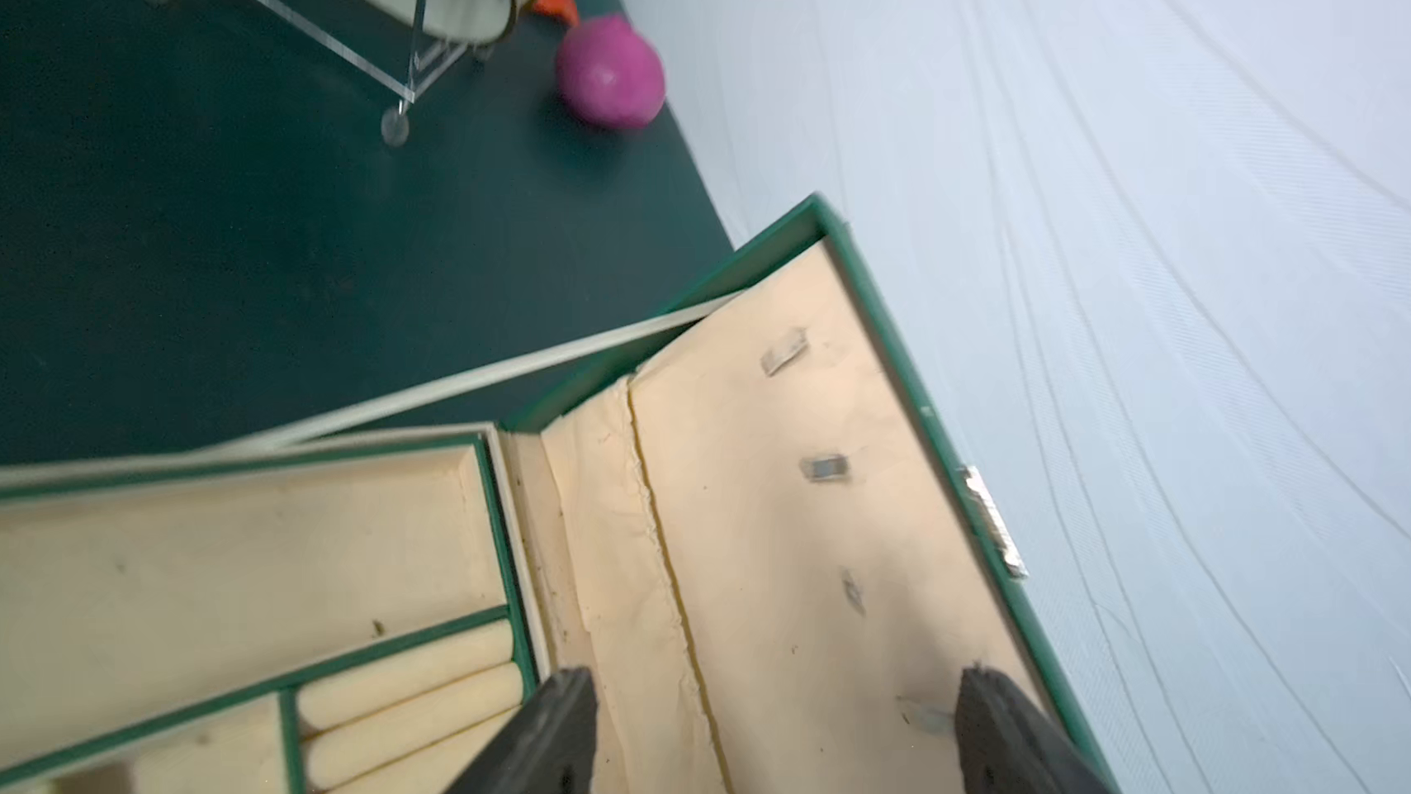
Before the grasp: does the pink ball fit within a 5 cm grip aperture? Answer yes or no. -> No
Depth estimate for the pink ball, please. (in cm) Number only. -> 42.3
